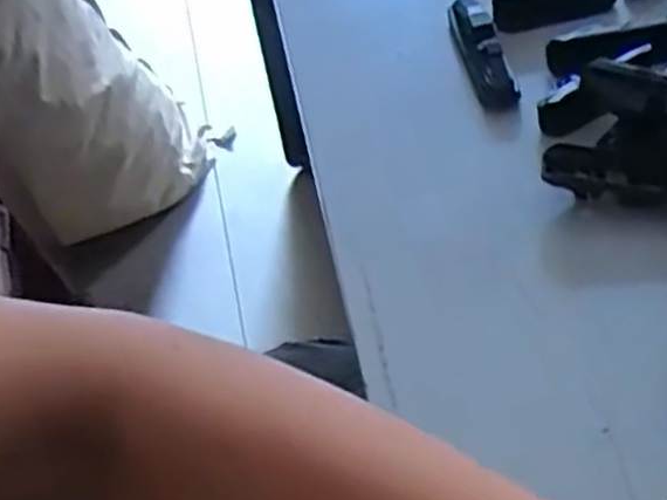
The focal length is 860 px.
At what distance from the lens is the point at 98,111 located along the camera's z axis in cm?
97.0

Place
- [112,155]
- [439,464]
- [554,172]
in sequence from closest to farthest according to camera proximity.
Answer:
[439,464] → [554,172] → [112,155]

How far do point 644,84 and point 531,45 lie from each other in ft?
0.310

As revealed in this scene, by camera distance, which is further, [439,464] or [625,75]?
[625,75]

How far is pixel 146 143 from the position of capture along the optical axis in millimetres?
1049

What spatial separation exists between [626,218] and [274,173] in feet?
2.780

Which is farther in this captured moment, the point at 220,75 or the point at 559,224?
the point at 220,75

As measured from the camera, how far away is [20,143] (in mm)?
888

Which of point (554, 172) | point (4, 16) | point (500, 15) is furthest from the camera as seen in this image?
point (4, 16)

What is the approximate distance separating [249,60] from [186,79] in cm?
10.4

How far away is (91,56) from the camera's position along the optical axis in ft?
3.131

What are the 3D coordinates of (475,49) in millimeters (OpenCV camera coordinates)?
(75, -104, 458)

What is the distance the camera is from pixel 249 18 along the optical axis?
43.75 inches

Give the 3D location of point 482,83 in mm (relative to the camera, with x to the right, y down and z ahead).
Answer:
(79, -87, 458)

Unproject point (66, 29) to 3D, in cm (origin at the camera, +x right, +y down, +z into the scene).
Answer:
(-26.2, -21.6, 91.6)

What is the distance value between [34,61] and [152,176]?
24.5 centimetres

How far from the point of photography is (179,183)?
3.750 feet

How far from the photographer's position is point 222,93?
119.5 centimetres

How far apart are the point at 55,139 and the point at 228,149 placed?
1.115 ft

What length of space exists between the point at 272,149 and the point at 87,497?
0.977 metres

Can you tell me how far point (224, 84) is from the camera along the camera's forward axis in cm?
119.2

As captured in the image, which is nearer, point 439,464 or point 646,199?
point 439,464

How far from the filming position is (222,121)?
121.3 centimetres
